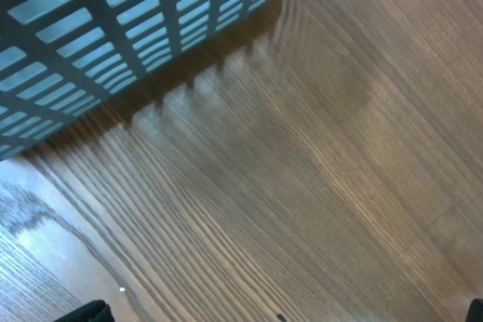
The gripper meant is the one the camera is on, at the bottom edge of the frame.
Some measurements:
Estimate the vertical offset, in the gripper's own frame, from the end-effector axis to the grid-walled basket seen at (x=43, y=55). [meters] up by 0.058m
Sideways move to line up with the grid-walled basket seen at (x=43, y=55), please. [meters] left by 0.127m
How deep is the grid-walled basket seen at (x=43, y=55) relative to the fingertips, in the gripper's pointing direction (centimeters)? roughly 12.2cm
